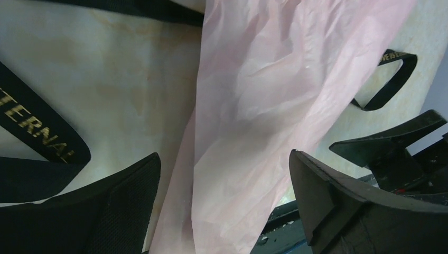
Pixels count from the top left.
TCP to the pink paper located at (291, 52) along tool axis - 1.4 in.
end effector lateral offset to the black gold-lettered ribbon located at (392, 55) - Right 11.1 in.
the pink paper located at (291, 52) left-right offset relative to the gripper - Right 1.4 in.
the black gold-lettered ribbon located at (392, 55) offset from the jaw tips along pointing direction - 10.3 in.
